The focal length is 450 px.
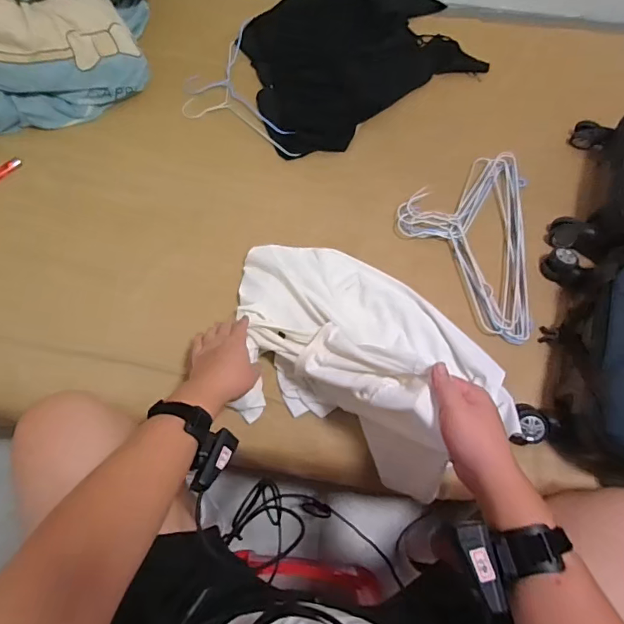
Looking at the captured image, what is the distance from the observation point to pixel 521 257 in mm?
825

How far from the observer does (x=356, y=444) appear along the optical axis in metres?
0.721

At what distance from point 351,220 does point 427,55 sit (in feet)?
1.608

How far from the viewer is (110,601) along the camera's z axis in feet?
1.275

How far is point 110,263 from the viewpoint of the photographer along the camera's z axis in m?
0.809

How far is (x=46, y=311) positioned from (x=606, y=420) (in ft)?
2.933

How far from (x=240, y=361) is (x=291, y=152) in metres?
0.495

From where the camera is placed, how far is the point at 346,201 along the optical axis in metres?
0.870

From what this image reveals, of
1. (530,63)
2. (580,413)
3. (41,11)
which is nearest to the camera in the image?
(580,413)

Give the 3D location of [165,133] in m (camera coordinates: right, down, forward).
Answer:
(-0.307, -0.377, 0.895)

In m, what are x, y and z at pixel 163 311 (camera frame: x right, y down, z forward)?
(-0.263, -0.004, 0.791)

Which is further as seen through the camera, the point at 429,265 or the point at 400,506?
the point at 400,506

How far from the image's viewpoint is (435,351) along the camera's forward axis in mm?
754

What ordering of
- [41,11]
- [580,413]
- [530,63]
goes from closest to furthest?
[580,413] < [41,11] < [530,63]

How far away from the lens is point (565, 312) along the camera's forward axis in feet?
2.611

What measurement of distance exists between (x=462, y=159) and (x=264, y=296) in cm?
51.1

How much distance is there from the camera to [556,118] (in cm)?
95.5

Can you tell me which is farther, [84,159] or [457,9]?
[457,9]

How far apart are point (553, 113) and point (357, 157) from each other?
45.2 centimetres

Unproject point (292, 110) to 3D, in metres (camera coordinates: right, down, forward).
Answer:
(-0.042, -0.445, 0.938)

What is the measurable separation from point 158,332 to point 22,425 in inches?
9.64

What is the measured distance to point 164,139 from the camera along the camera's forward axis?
889 mm
